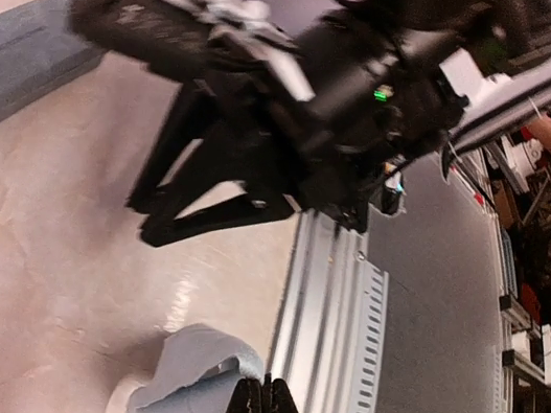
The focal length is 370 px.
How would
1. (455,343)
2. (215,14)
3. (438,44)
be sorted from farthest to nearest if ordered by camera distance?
1. (455,343)
2. (438,44)
3. (215,14)

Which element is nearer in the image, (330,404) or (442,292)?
(330,404)

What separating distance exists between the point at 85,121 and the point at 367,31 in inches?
7.80

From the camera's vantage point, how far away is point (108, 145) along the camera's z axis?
0.24m

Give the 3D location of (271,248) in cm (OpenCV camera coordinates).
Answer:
(-0.3, 3.5, 30.5)

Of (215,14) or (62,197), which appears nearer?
(215,14)

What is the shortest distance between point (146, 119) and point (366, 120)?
0.18 metres

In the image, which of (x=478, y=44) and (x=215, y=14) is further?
(x=478, y=44)

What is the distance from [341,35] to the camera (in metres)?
0.16

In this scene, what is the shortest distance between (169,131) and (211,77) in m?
0.03

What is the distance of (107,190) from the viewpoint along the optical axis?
0.23 metres

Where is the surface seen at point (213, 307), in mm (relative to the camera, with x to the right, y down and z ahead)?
(-43, 71, 250)

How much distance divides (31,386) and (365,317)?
0.953ft

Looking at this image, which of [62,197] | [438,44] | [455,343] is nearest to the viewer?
[438,44]

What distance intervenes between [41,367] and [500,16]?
0.962ft

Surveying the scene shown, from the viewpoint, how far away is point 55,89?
228mm

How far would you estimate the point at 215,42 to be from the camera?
0.389 feet

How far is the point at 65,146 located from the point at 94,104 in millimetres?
45

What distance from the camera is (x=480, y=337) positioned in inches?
19.87

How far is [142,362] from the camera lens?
7.97 inches

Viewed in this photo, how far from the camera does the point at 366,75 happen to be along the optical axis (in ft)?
0.51

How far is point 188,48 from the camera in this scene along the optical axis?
11.2 centimetres

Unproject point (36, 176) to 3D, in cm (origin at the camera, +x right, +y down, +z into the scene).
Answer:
(-15.2, -2.0, 20.0)
